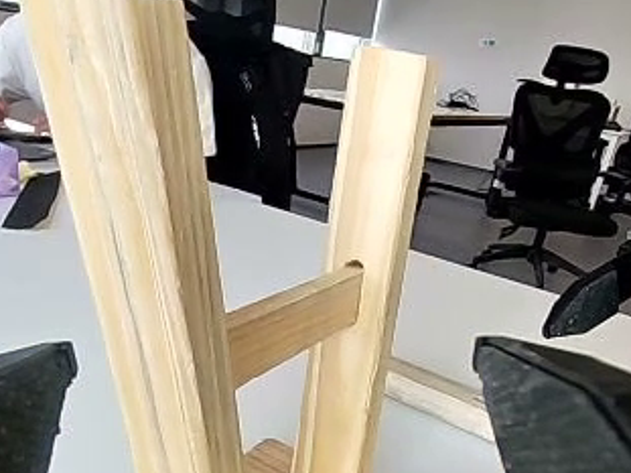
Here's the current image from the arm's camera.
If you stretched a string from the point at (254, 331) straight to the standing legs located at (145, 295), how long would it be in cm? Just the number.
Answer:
5
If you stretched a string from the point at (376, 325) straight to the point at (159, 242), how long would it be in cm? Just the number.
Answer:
14
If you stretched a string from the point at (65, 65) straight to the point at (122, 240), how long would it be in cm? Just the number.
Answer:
4
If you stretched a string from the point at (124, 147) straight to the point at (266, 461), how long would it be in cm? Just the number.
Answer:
22
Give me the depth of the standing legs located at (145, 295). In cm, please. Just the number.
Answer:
16
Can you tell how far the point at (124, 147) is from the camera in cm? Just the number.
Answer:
14
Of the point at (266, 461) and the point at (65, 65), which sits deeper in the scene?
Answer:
point at (266, 461)
